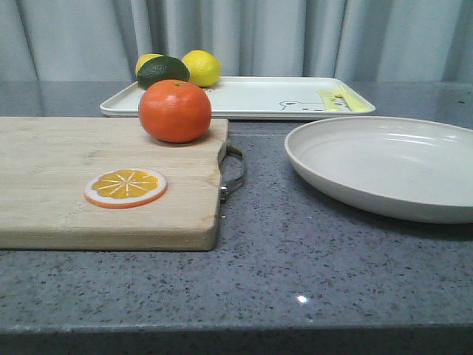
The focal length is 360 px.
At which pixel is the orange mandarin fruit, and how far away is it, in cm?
(172, 111), 32.8 cm
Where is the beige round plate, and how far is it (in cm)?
(437, 157), 35.4 cm
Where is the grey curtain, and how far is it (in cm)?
(352, 41), 73.5 cm
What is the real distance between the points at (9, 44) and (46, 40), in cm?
6.7
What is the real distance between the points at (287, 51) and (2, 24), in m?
0.555
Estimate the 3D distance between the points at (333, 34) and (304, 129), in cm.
44.4
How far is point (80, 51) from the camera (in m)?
0.729
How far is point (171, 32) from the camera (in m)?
0.738
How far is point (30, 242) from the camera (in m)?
0.223
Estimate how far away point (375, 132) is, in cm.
39.6
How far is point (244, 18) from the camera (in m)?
0.789
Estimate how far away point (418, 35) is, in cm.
75.8
